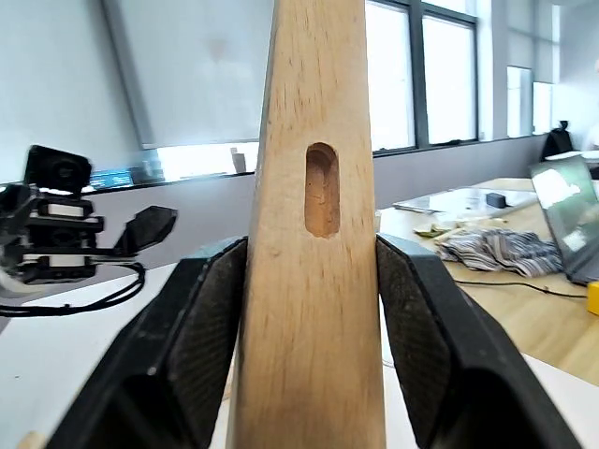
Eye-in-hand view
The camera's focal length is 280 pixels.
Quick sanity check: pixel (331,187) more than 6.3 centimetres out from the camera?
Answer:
yes
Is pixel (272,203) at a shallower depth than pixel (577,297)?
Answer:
yes
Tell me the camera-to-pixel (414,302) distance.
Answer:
6.7 centimetres
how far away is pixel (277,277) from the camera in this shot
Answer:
8.1 centimetres
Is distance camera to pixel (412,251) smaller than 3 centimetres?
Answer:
no
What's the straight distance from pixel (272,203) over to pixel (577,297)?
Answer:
69.7 centimetres
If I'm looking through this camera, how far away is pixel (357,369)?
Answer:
8.0 centimetres
